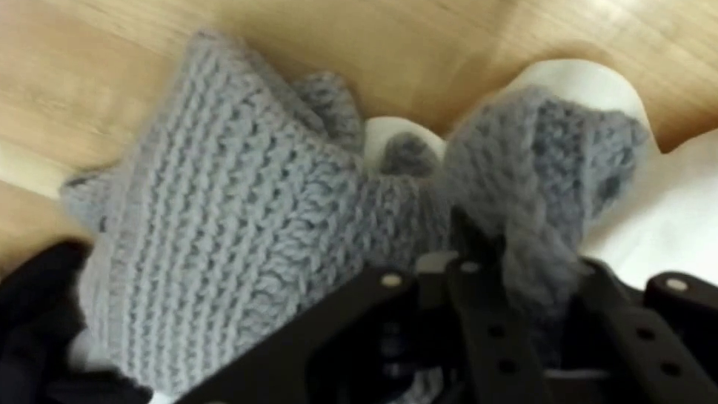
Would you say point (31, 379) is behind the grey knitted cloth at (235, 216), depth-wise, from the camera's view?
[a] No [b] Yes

[b]

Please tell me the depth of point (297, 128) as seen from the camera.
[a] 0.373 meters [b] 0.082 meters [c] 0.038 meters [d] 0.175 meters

[d]

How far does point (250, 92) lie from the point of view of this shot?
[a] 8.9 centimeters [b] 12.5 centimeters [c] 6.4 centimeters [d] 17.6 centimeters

[d]

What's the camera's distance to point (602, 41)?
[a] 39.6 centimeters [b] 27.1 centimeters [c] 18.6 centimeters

[c]

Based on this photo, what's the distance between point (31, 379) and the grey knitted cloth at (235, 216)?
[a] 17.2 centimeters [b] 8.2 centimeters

[a]

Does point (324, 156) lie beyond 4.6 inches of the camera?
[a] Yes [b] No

[a]

